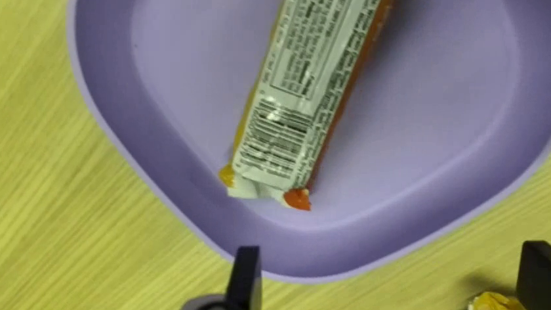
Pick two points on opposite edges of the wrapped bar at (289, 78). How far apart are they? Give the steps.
True span ≈ 3.7 cm
Edges: (260, 68), (345, 98)
Span in pixels = √((345 - 260)² + (98 - 68)²) = 90 px
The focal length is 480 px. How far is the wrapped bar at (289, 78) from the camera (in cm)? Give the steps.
Depth = focal length · true span / span in pixels = 480 · 3.7 / 90 = 19.7 cm
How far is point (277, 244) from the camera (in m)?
0.262
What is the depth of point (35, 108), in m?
0.249
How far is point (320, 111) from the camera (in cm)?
20.1
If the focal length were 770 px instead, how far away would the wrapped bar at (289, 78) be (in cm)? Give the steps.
Depth = focal length · true span / span in pixels = 770 · 3.7 / 90 = 31.7 cm
